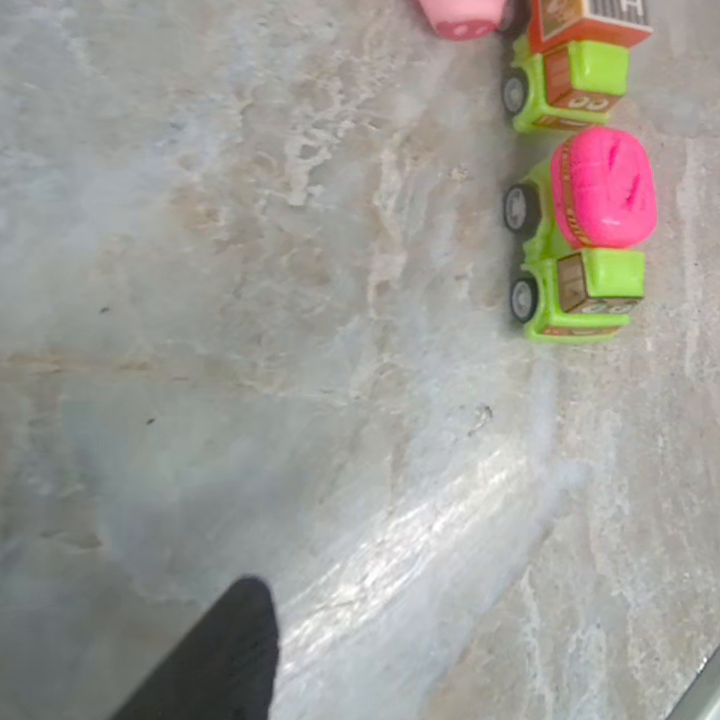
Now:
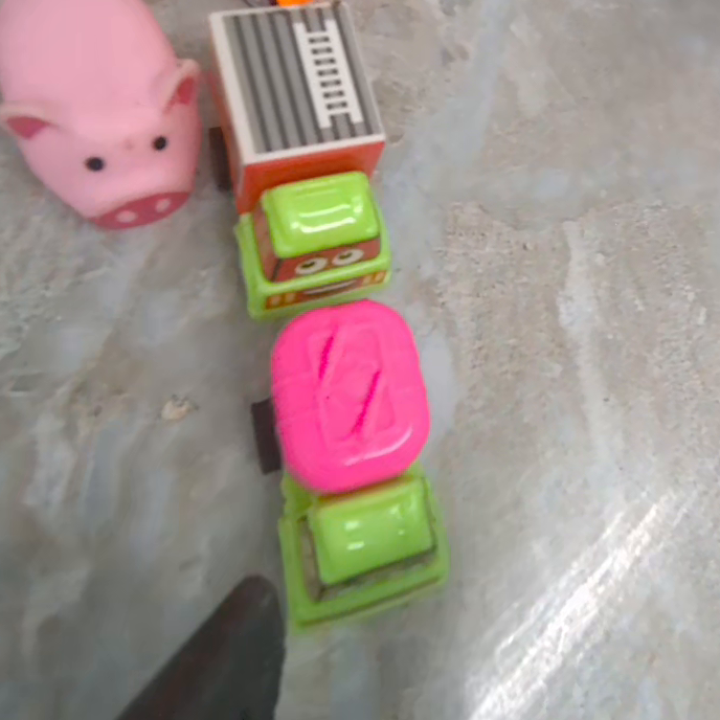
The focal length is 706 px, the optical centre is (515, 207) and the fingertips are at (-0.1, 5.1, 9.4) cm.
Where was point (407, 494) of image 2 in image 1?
[640, 258]
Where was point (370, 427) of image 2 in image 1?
[636, 206]
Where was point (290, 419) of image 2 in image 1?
[588, 188]
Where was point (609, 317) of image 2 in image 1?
[704, 211]
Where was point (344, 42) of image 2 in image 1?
out of view
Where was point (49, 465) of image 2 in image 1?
[388, 182]
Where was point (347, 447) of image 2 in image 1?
[622, 215]
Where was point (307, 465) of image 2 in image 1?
[595, 219]
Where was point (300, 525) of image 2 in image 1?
[566, 261]
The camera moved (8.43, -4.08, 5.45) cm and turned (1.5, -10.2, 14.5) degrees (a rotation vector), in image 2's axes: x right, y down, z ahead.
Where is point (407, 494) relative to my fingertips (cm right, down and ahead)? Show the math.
Same point in image 1: (640, 258)
Lens distortion: small
Without the rotation = (640, 258) rotated by (-1.5, 10.2, -14.5) degrees = (786, 228)
Shift in x = 786 - 407 = 379 px
Pixels from centre = 786 - 515 = 271 px
Depth = (focal length · move right - pixels from centre · move ahead) / shift = (706 · 8.43 - 271 · 5.45) / 379 = (5951.58 - 1476.95) / 379 = 4474.63 / 379 = 11.8 cm
Right of the camera ≈ -1.8 cm
Down from the camera ≈ 4.5 cm
From the fingertips = (right, down, depth) - fingertips = (-1.8, 4.5, 11.8) - (-0.1, 5.1, 9.4) = (-1.7, -0.6, 2.4) cm
Between the fingers? no
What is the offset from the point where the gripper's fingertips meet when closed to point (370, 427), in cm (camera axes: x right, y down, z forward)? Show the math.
Same point in image 1: (636, 206)
Lens distortion: small
Without the rotation = (636, 206) rotated by (-1.5, 10.2, -14.5) degrees = (767, 177)
Shift in x = 767 - 370 = 397 px
Pixels from centre = 767 - 515 = 252 px
Depth = (focal length · move right - pixels from centre · move ahead) / shift = (706 · 8.43 - 252 · 5.45) / 397 = (5951.58 - 1373.4) / 397 = 4578.18 / 397 = 11.5 cm
Right of the camera ≈ -2.3 cm
Down from the camera ≈ 3.3 cm
From the fingertips = (right, down, depth) - fingertips = (-2.3, 3.3, 11.5) - (-0.1, 5.1, 9.4) = (-2.2, -1.8, 2.1) cm
Between the fingers? no
